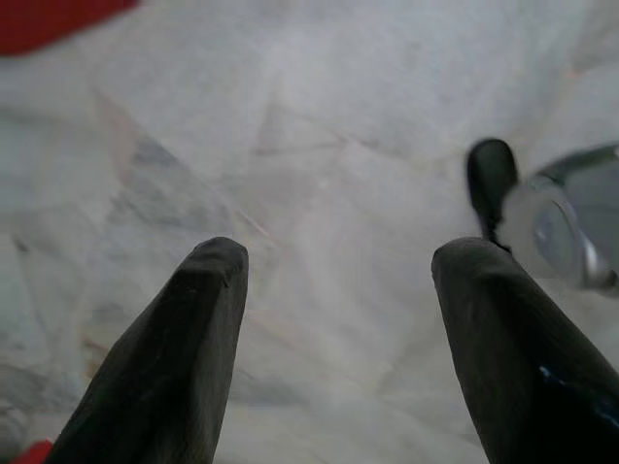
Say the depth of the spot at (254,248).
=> 67.1 cm.
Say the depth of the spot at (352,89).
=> 58.4 cm.
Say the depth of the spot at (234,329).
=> 8.6 cm.
